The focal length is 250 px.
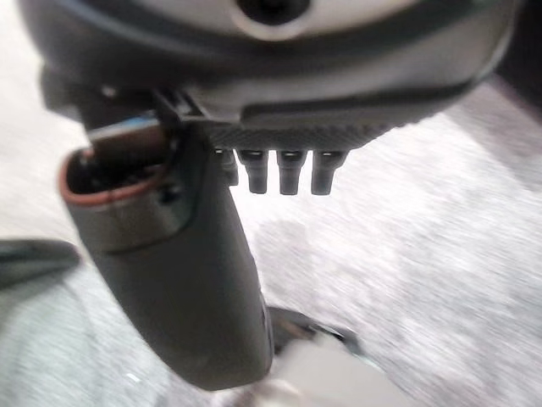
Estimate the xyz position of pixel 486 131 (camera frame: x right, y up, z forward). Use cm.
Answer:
(41.0, 15.2, 48.4)

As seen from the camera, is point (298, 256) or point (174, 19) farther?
point (298, 256)

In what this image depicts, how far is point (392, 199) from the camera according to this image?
1.505 feet

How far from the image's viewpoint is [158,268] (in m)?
0.052

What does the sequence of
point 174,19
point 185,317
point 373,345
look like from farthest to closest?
point 373,345 → point 185,317 → point 174,19

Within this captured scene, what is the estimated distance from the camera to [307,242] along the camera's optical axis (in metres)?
0.451

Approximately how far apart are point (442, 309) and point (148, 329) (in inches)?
18.45

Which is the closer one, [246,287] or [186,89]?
[186,89]

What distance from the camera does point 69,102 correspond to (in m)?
0.048

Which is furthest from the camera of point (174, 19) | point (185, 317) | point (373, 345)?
point (373, 345)

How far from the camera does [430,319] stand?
15.71 inches

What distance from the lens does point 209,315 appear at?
0.064m

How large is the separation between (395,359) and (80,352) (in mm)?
523

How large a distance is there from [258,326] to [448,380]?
451mm

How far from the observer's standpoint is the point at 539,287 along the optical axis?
393mm

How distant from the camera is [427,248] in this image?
1.401ft

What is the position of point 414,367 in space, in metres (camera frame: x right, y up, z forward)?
(0.217, -0.233, 0.385)

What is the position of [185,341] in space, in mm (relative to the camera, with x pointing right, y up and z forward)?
(-21, -33, 66)

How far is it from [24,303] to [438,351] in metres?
0.715

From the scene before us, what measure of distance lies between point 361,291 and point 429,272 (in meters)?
0.115

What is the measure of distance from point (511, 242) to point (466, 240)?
2.73 inches

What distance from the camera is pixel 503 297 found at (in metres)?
0.396

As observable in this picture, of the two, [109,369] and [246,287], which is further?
[109,369]
